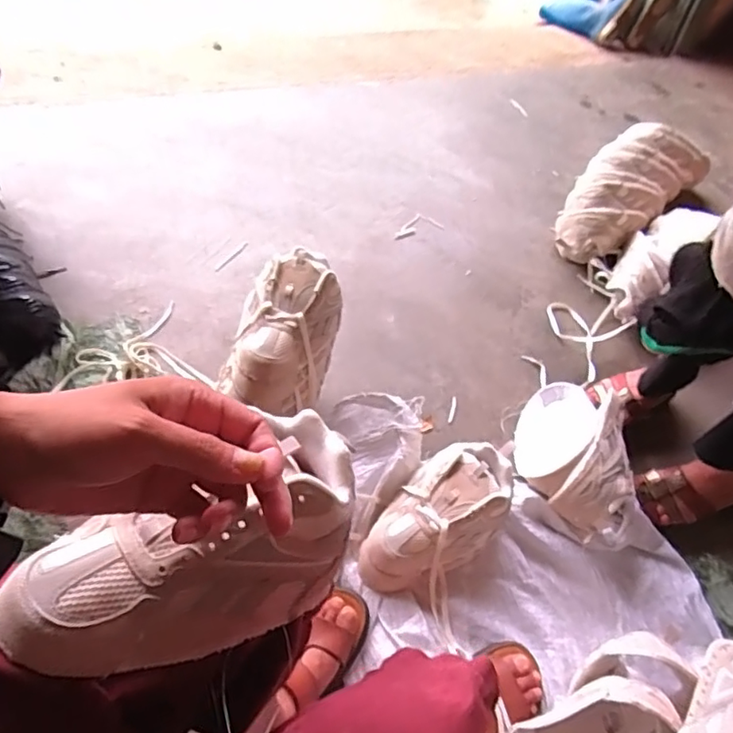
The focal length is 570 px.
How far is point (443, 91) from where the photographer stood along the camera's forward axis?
1573mm

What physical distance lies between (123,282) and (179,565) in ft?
2.898

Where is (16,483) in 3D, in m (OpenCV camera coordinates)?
(-0.165, 0.055, 0.268)

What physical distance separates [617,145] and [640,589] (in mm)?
966

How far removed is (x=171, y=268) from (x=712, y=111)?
1618 millimetres

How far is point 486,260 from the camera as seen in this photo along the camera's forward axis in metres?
1.255

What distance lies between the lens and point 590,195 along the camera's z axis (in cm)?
120.5

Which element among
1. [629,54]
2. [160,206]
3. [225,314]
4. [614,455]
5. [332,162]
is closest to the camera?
[614,455]

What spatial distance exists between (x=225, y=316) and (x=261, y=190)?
362 millimetres

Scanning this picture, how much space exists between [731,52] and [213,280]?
69.18 inches

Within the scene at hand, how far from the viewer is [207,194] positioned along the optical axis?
126.2cm

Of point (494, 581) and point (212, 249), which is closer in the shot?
point (494, 581)

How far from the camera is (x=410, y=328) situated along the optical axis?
3.699 feet

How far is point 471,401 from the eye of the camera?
3.388 ft

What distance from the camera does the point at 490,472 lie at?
33.12 inches

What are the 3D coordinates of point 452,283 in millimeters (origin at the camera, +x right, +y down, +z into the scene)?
(182, -176, 1203)

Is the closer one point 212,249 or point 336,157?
point 212,249

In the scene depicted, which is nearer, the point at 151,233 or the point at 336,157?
the point at 151,233

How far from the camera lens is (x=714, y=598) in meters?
0.847

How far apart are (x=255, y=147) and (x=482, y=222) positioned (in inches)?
22.29

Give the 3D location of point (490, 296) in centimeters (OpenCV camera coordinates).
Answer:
(26.1, -14.8, 119.4)

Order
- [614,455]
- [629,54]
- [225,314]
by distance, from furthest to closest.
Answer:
[629,54] > [225,314] > [614,455]

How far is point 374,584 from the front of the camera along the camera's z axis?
81.6 cm
